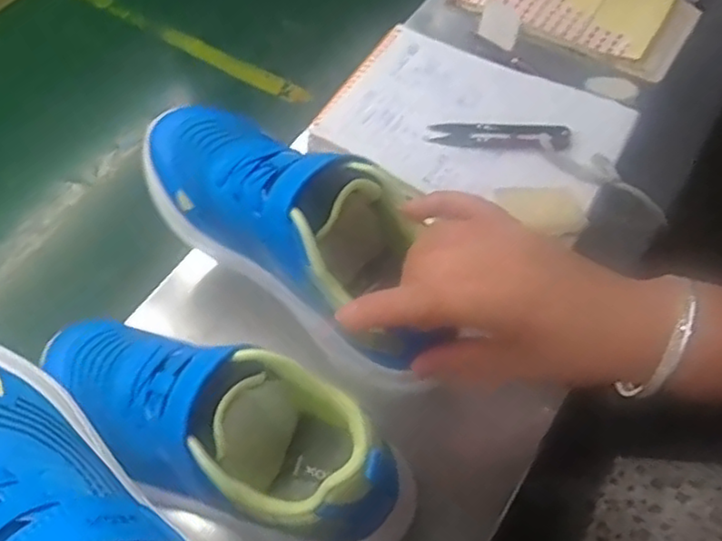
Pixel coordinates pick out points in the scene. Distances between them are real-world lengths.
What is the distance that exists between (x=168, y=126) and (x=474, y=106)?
0.26 meters

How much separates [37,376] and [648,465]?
441 mm

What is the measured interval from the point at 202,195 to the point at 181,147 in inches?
1.42

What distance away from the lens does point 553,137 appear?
512 mm

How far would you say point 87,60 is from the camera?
0.61 m

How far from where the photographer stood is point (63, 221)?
50.6 centimetres

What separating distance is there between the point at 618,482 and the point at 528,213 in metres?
0.22

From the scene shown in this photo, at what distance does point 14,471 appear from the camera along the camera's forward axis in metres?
0.22

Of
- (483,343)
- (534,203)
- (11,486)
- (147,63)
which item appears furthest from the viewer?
(147,63)

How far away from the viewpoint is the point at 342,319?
30.5 centimetres

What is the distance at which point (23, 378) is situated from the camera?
10.23 inches

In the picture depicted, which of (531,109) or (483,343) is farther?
(531,109)

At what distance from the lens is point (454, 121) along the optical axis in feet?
1.76

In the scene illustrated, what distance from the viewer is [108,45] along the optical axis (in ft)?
1.99

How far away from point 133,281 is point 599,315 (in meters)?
0.35

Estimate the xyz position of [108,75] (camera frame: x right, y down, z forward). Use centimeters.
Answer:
(-23.9, -18.5, 61.1)

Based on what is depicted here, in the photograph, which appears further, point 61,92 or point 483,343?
point 61,92

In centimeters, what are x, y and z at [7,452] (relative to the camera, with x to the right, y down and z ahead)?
(-12.2, 6.3, 22.5)

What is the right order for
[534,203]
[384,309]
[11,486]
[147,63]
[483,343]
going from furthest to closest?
[147,63] > [534,203] > [483,343] > [384,309] > [11,486]

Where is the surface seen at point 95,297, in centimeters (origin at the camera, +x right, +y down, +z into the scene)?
(-20.7, 2.1, 50.7)

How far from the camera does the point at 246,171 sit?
36.2cm

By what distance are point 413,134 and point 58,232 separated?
0.943ft

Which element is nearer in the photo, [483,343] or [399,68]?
[483,343]
